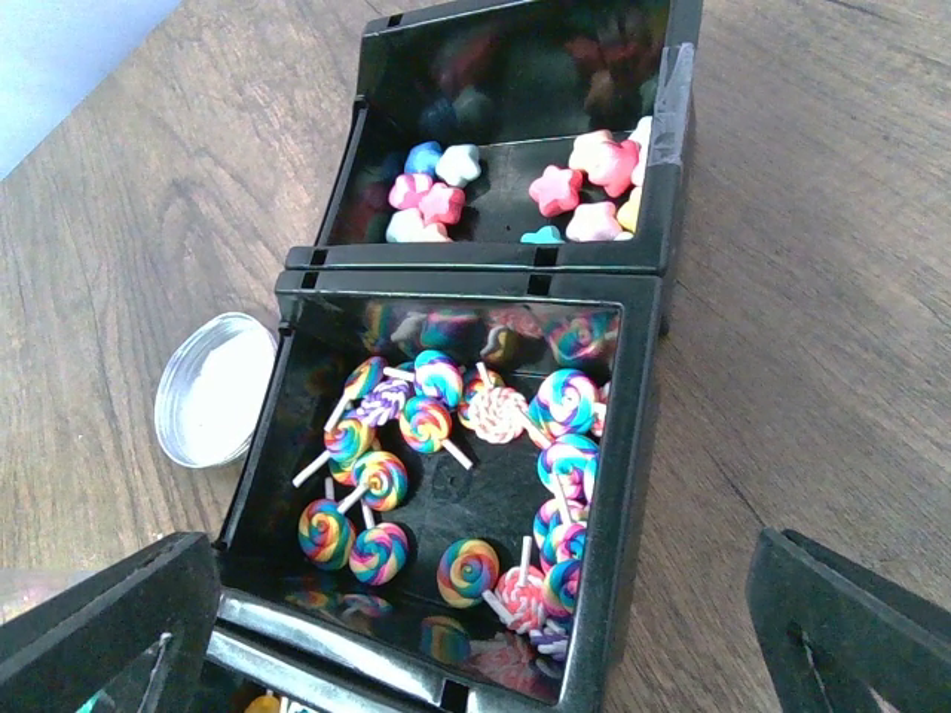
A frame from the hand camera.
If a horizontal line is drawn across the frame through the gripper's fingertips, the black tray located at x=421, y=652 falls below it.
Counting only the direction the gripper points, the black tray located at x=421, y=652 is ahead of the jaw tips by 0.04m.
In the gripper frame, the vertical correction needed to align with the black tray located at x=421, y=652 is 0.07m down.
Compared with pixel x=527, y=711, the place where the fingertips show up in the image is higher.
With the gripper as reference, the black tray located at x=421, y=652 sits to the left.
